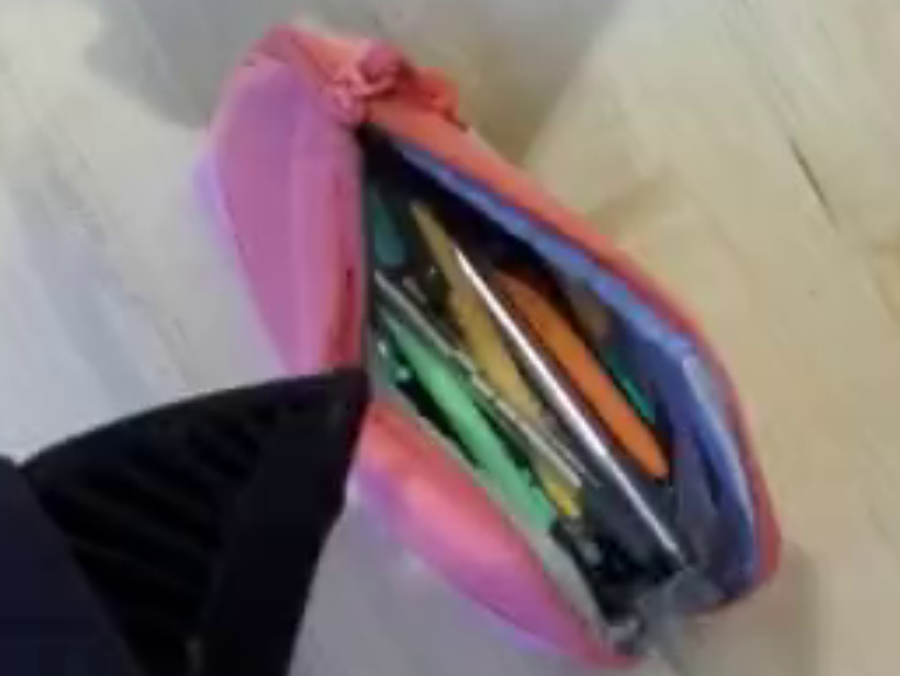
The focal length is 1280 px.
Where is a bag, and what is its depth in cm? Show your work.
Location: (435, 281)
Opposite edges: (222, 106), (720, 604)
Span in the image = √((720 - 222)² + (604 - 106)²) = 704 px
Physical span ≈ 21.7 cm
Distance = focal length × physical span / span in the image = 1280 × 21.7 / 704 = 39.5 cm
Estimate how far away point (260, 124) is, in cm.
37.6
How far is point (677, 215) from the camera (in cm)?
46.2
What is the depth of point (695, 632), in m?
0.44
